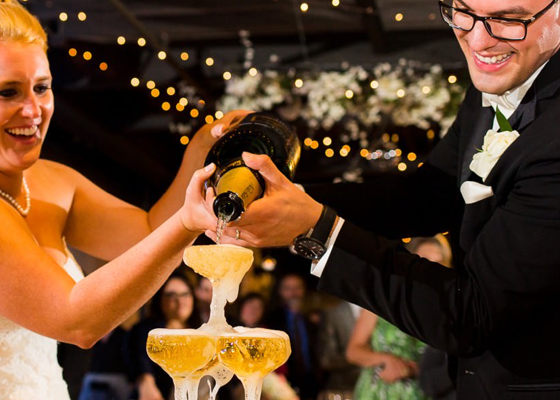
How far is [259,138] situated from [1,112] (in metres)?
0.66

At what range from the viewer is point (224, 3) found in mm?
6814

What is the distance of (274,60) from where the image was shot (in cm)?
820

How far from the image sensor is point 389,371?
501 cm

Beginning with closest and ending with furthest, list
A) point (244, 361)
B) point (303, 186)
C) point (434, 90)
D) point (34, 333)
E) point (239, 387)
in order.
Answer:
point (244, 361) → point (303, 186) → point (34, 333) → point (239, 387) → point (434, 90)

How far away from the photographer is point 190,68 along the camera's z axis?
827cm

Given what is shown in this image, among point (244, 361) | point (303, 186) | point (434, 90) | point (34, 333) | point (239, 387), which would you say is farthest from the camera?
point (434, 90)

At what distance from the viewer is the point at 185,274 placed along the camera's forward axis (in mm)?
6143

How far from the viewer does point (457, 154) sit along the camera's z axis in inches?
81.7

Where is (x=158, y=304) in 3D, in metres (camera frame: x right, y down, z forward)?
(-0.77, 0.66, 6.25)

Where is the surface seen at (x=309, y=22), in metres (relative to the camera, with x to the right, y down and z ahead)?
(0.20, -1.29, 7.37)

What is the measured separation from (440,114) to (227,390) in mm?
2971

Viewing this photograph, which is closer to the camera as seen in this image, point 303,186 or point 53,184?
point 303,186

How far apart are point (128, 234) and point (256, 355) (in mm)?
922

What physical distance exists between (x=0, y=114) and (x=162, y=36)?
5.85 metres

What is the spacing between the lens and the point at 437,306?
160 centimetres

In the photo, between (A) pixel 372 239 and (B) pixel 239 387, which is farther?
(B) pixel 239 387

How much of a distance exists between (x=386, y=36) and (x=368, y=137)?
933 mm

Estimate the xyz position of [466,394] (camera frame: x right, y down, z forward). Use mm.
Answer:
(319, 335, 1732)

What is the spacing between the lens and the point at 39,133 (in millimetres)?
2099

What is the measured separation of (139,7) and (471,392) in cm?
592

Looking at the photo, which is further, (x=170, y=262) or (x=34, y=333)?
(x=34, y=333)

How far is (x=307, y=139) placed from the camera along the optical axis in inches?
349
